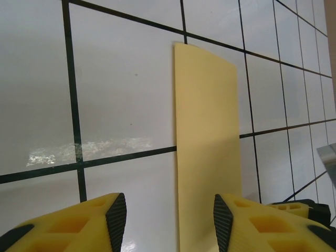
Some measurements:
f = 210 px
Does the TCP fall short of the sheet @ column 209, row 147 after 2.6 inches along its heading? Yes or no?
yes
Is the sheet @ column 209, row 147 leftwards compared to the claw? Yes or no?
no
